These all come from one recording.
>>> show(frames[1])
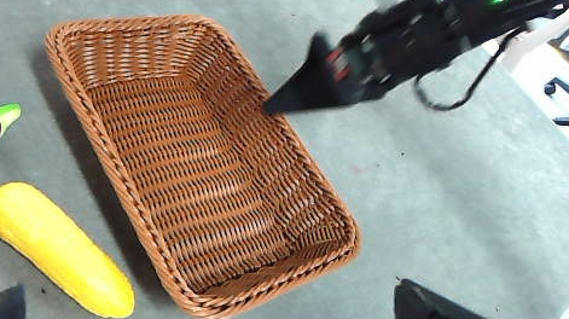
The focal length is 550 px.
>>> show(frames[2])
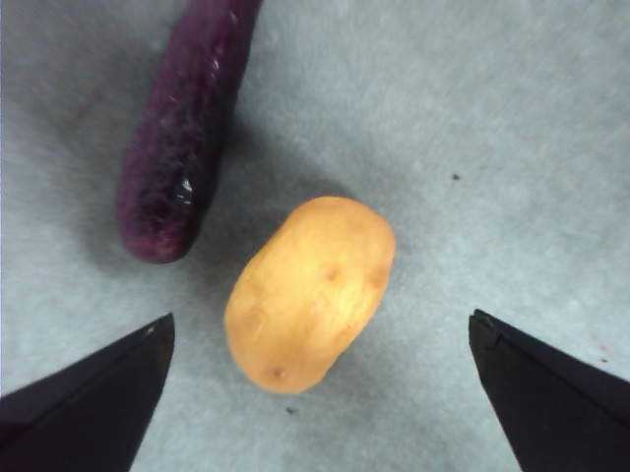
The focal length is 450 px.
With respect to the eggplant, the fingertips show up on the right side of the frame.
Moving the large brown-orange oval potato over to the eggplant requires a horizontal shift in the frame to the left.
